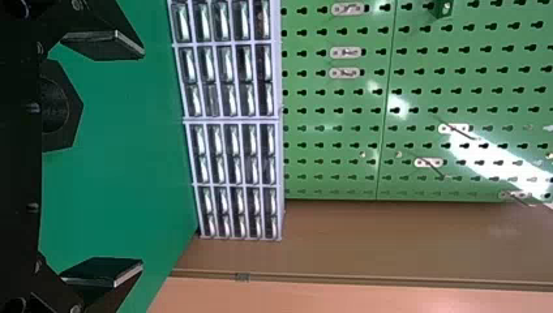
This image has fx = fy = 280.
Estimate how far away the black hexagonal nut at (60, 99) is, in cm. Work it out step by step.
Actual span ≈ 8.2 cm
Endpoints: (59, 65), (63, 148)
Apparent span = √((63 - 59)² + (148 - 65)²) = 83 px
Distance = focal length · actual span / apparent span = 280 · 8.2 / 83 = 27.7 cm
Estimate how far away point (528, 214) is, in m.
0.831
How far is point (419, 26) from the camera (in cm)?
67.6
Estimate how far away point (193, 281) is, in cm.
66.3
